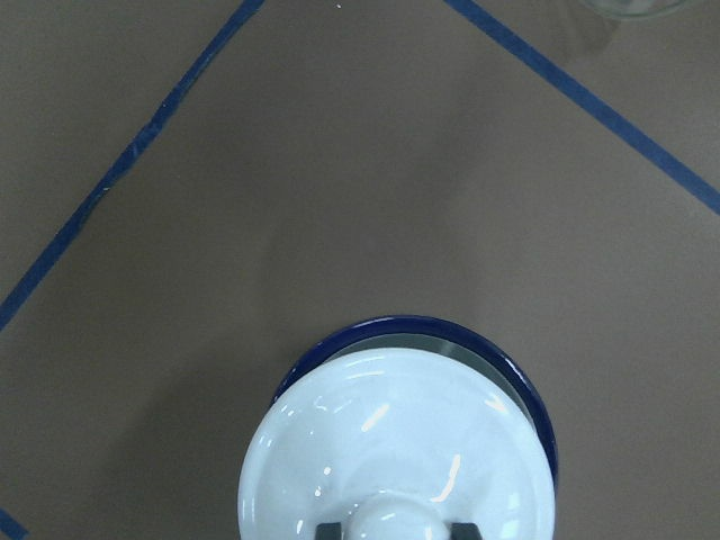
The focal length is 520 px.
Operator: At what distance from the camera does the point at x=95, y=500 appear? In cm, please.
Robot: 29.5 cm
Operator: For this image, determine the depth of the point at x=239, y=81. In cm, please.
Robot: 29.5 cm
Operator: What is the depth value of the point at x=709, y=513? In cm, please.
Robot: 28.0 cm
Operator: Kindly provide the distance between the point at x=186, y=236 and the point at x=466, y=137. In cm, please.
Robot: 16.6 cm
